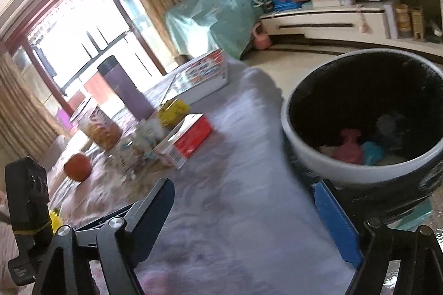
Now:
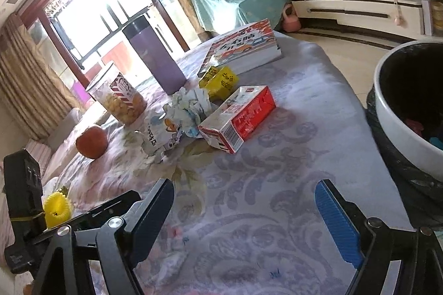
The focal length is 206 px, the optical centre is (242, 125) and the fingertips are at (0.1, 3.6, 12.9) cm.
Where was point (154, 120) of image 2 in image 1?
[124, 146]
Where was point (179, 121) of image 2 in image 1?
[141, 146]
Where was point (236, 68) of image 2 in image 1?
[188, 99]
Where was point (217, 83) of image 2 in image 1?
[172, 113]
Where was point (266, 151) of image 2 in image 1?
[200, 166]
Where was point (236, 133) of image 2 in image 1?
[179, 154]
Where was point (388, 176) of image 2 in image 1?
[286, 181]
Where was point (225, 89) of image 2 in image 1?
[179, 118]
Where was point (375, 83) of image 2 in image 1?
[285, 107]
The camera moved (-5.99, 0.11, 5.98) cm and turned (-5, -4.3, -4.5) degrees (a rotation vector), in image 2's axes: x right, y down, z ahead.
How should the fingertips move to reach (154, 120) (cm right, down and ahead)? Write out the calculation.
Match in image 1: (124, 146)
Lens distortion: too large to triangulate
Estimated depth ≈ 27.0 cm
Right of the camera ≈ -12.3 cm
Down from the camera ≈ -0.7 cm
Offset = (right, down, depth) - fingertips = (-12.3, -0.7, 27.0) - (0.1, 3.6, 12.9) = (-12.4, -4.3, 14.1) cm
Is that point where the fingertips would close? no
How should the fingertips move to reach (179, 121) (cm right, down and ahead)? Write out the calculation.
Match in image 1: (141, 146)
Lens distortion: too large to triangulate
Estimated depth ≈ 25.3 cm
Right of the camera ≈ -8.1 cm
Down from the camera ≈ -0.5 cm
Offset = (right, down, depth) - fingertips = (-8.1, -0.5, 25.3) - (0.1, 3.6, 12.9) = (-8.2, -4.1, 12.4) cm
Is that point where the fingertips would close? no
